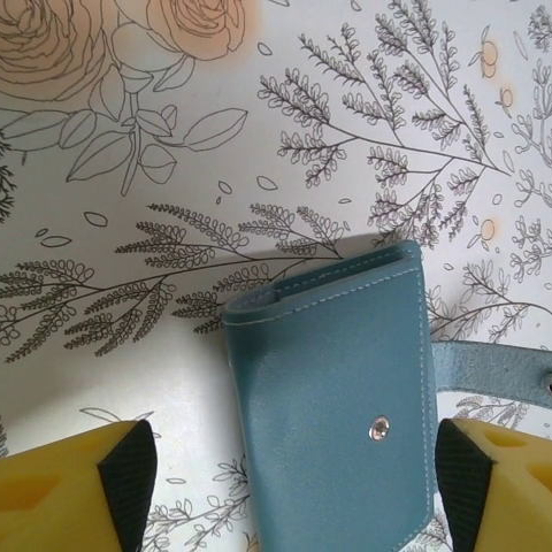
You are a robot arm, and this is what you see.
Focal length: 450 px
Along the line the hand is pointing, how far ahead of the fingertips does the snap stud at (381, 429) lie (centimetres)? 4.0 centimetres more.
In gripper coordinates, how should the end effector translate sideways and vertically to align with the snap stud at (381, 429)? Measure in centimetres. It's 2.9 centimetres right and 3.7 centimetres down in the gripper's frame.
